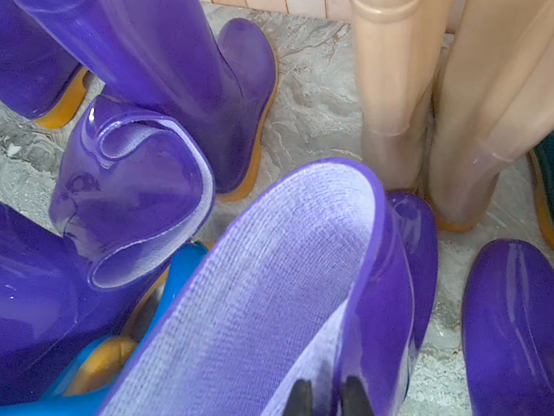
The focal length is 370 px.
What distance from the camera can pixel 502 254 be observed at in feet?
0.963

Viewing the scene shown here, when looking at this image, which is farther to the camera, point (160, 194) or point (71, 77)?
point (71, 77)

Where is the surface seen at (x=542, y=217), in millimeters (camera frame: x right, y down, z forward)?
(260, 8, 322)

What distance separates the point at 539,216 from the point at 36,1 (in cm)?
41.3

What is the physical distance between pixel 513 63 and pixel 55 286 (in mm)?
361

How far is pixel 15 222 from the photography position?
0.313 metres

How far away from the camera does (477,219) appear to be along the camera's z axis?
33.4 centimetres

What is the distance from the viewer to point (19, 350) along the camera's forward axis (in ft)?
1.031

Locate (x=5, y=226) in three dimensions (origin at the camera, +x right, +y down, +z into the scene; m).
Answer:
(-0.198, 0.012, 0.307)

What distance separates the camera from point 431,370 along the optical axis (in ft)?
1.038

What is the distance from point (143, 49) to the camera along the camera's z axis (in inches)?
9.52

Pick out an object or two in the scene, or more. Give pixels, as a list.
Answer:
- upright purple rain boot (253, 322)

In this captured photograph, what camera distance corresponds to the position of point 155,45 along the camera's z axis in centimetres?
25.5

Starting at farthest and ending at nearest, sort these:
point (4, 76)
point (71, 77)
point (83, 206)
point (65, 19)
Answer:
point (71, 77)
point (4, 76)
point (83, 206)
point (65, 19)

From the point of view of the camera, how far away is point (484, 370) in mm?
264

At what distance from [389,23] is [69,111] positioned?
1.727 feet

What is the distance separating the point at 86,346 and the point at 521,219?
407 mm

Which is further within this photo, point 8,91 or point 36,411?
point 8,91
